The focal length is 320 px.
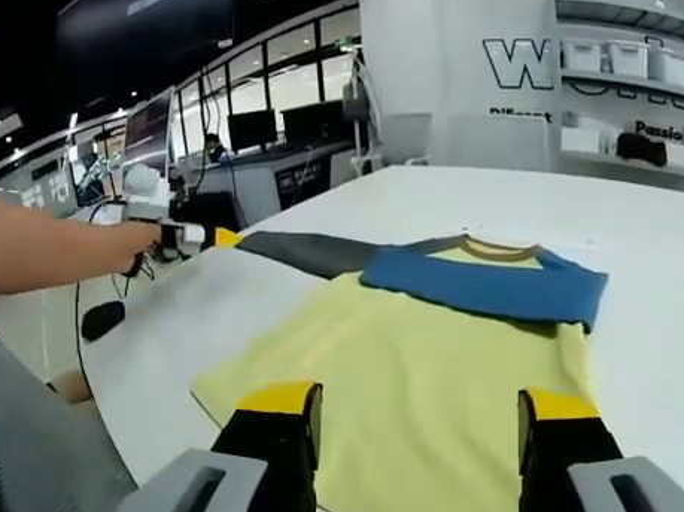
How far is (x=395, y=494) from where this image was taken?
0.160 metres

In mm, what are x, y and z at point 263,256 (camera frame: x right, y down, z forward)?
(-145, 2, 563)

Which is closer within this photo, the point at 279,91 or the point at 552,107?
the point at 552,107

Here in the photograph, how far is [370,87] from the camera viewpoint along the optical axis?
2.375 metres

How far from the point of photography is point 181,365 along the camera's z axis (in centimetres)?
31.7

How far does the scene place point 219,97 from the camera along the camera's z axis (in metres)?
4.828

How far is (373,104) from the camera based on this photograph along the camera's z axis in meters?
2.411

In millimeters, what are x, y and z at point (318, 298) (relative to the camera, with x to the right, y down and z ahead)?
(-31, 54, 398)

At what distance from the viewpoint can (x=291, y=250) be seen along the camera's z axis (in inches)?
21.66

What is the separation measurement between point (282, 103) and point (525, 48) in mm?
3255

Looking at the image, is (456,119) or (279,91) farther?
(279,91)

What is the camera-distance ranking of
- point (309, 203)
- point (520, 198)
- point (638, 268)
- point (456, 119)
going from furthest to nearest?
1. point (456, 119)
2. point (309, 203)
3. point (520, 198)
4. point (638, 268)

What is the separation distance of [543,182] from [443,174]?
32.9 centimetres

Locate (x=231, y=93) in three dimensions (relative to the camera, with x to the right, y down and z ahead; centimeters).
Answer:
(-199.3, -268.5, 461.0)

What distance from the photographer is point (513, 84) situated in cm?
200.8

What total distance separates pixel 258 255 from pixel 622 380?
1.861 feet

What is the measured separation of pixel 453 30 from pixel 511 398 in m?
2.872

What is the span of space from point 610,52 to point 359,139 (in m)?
2.125

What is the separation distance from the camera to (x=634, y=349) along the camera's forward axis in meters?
0.197

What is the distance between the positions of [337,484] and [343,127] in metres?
2.828

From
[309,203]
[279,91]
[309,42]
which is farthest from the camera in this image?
[279,91]

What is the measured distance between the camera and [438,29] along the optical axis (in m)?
2.022
